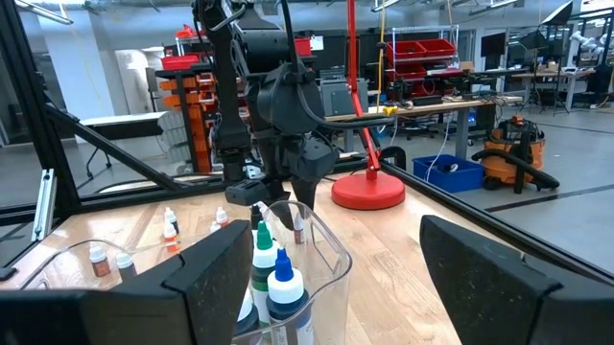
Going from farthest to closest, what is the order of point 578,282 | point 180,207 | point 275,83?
point 180,207 → point 275,83 → point 578,282

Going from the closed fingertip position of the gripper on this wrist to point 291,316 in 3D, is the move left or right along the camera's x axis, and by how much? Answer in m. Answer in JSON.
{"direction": "left", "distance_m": 0.023}

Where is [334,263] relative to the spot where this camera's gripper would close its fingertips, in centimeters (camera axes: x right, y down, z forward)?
(1.4, 6.6, 18.2)

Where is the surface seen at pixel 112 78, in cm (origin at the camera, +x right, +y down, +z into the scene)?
(-286.2, -139.9, 447.5)

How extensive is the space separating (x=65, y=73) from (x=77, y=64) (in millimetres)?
200

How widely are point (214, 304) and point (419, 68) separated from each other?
4027mm

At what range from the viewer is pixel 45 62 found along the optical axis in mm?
4224

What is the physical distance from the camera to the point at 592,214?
2.077 m

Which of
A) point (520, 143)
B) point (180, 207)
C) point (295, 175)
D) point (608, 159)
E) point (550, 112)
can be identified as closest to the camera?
point (295, 175)

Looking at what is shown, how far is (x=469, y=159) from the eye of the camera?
292.2 centimetres

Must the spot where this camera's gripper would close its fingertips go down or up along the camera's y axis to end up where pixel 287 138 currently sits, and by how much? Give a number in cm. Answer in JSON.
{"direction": "up", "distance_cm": 6.4}

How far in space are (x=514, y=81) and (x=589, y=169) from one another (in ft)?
8.056

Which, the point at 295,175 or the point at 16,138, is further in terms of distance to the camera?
the point at 16,138

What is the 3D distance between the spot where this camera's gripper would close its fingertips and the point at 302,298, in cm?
15.7

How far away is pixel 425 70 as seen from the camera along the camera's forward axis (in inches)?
143.34

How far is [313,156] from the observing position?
0.380 metres

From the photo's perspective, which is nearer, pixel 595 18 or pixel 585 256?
pixel 585 256

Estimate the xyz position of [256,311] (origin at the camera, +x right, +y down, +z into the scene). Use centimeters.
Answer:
(-4.2, 11.1, 24.7)

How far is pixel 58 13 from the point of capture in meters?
4.097

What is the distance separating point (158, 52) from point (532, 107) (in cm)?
584.6

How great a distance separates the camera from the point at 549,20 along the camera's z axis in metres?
4.463

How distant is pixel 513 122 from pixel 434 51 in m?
1.555

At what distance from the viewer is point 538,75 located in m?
4.657

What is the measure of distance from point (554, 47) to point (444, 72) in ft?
8.083

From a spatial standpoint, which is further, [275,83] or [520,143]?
[520,143]

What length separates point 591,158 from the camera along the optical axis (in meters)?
3.109

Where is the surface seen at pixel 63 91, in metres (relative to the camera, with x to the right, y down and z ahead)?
(-3.484, -1.172, 4.351)
